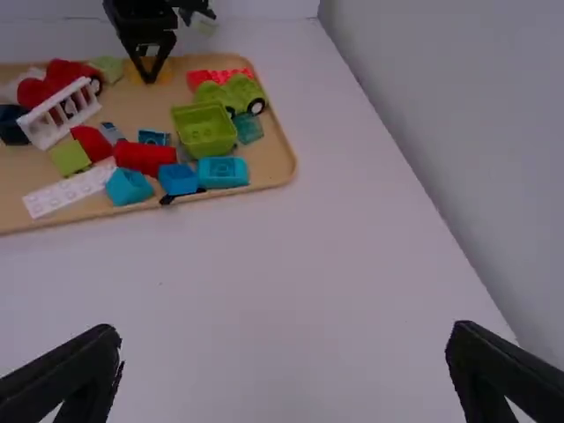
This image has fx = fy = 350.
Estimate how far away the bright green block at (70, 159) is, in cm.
38.2
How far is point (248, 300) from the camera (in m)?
0.340
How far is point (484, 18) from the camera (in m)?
0.373
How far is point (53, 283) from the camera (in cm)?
31.8
